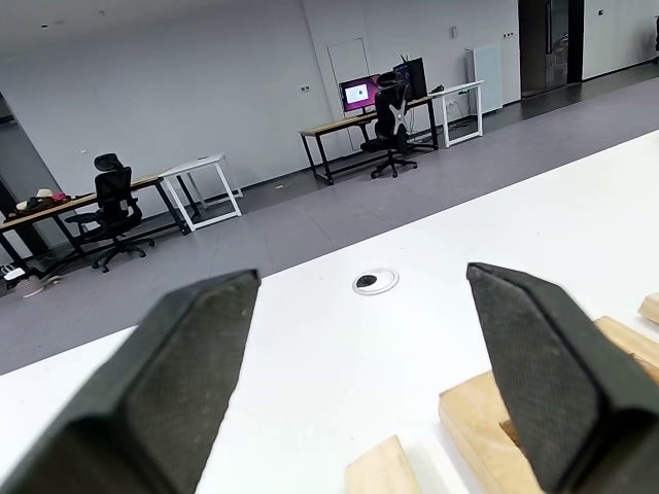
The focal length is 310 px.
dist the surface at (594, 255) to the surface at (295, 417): 37 cm.
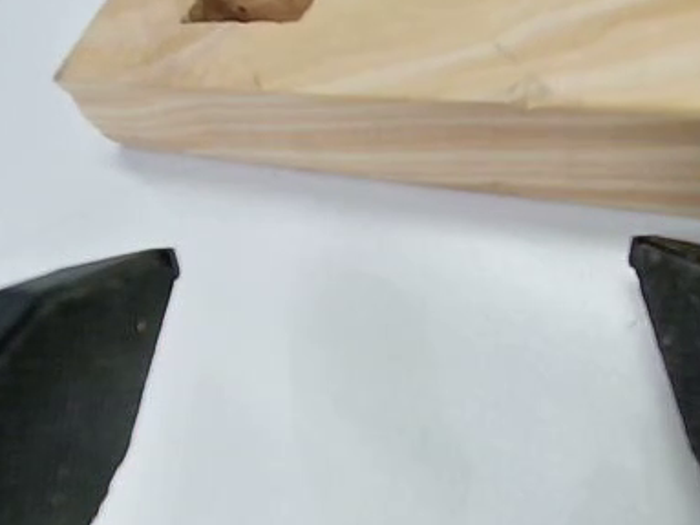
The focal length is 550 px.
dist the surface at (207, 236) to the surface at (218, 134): 3 cm.
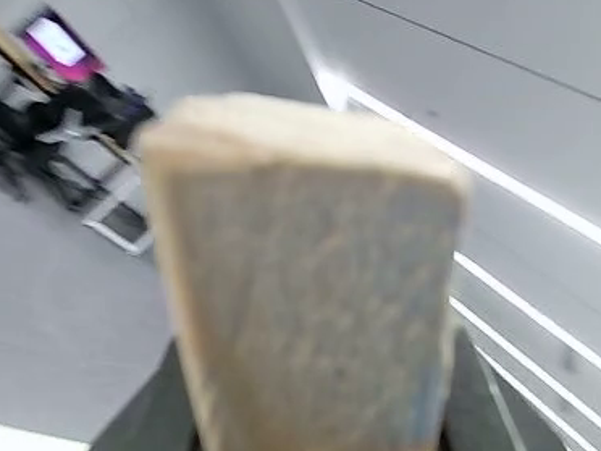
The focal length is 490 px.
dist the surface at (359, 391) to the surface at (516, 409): 2 cm.
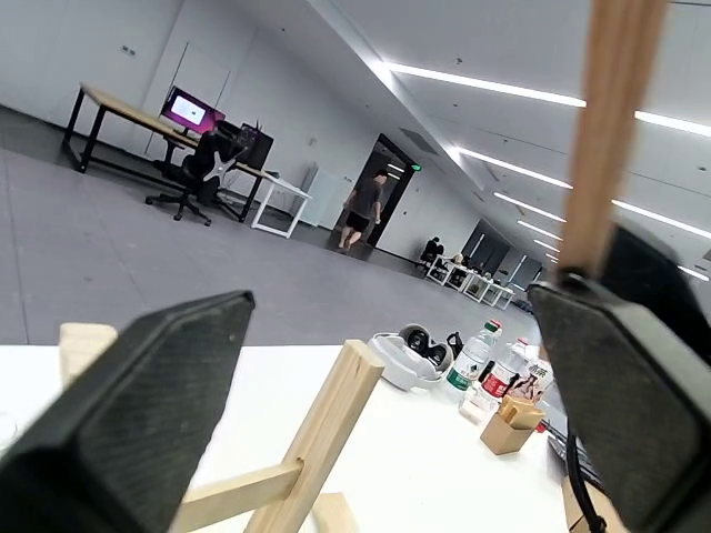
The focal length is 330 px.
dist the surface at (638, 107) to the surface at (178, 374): 12 cm.
